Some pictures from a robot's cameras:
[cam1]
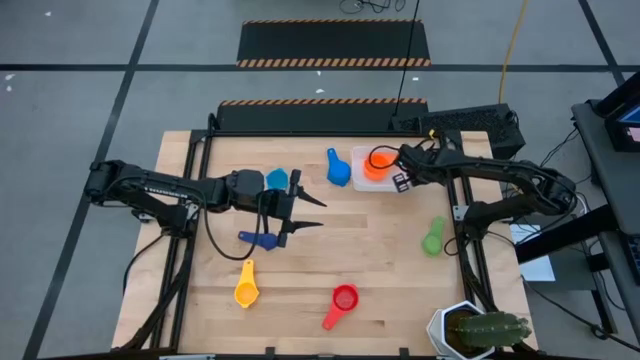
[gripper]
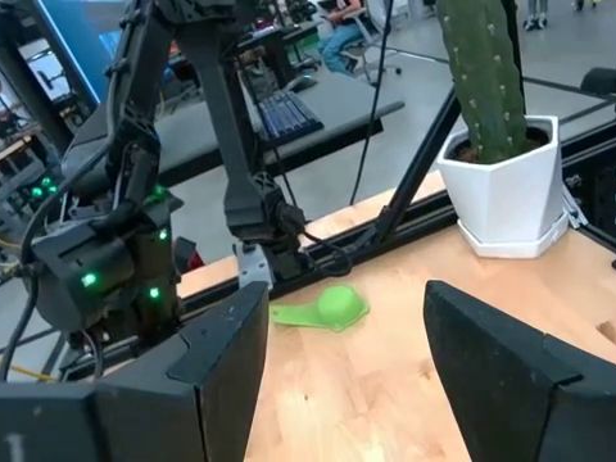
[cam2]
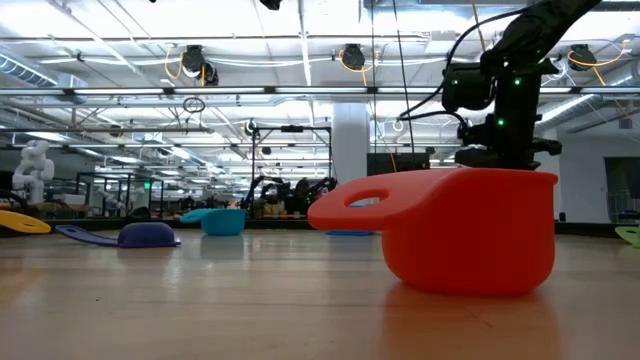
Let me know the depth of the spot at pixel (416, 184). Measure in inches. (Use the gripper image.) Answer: 22.7
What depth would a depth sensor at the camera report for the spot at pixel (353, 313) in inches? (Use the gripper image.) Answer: 20.4
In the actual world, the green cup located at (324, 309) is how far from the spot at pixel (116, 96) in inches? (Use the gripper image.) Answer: 13.1
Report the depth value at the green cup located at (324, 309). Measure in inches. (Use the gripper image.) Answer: 20.8
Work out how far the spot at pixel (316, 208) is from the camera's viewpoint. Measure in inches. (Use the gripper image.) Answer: 102.2
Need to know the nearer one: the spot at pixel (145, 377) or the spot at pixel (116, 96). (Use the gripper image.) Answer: spot at pixel (145, 377)
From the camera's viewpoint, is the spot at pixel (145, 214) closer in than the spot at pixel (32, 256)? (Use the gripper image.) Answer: no
